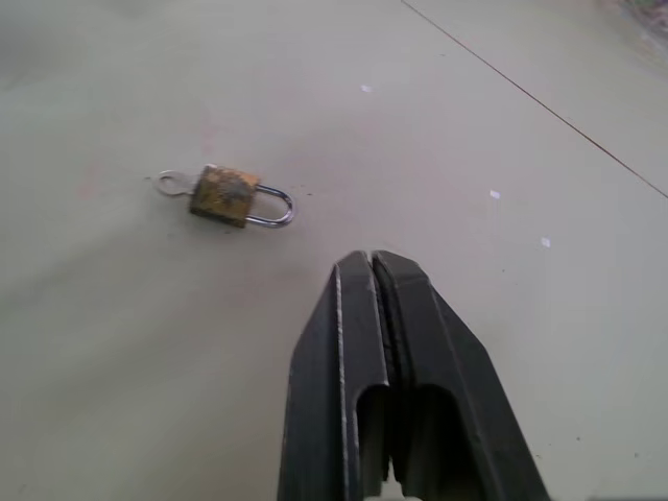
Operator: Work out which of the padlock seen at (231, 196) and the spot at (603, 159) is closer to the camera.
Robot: The padlock seen at (231, 196) is closer to the camera.
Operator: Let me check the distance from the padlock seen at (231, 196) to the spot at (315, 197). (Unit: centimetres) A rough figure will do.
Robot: Somewhere around 3 cm.
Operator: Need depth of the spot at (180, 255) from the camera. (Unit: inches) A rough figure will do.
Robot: Estimated at 5 in.
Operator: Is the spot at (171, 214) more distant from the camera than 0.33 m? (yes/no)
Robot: no
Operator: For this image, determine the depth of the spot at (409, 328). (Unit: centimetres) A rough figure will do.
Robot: 7 cm, roughly.
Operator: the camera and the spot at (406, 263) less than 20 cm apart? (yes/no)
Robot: yes
